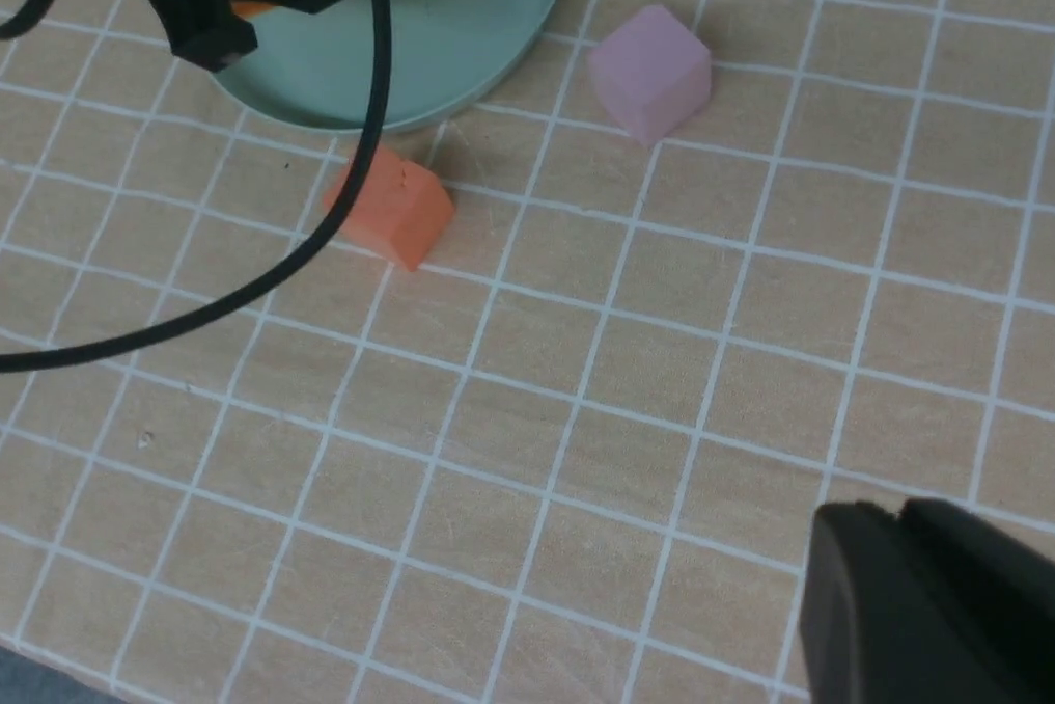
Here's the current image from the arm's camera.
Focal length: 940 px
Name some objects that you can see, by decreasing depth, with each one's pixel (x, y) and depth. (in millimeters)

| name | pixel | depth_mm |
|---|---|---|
| orange block | [401, 209] | 373 |
| purple block | [651, 74] | 370 |

